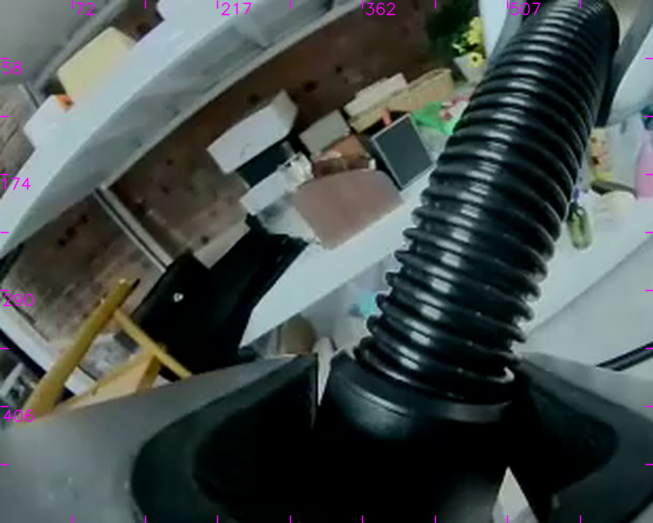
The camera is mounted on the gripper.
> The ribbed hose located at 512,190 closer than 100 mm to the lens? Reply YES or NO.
YES
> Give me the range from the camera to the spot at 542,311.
Its depth is about 665 mm.
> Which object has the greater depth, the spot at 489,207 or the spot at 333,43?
The spot at 333,43 is more distant.
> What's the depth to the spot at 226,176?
1087 mm.
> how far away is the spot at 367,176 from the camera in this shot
I'd say 478 mm.
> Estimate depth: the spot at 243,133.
727 mm or so.
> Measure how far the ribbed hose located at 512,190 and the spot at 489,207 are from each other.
Straight line: 9 mm.
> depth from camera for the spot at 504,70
74 mm from the camera.
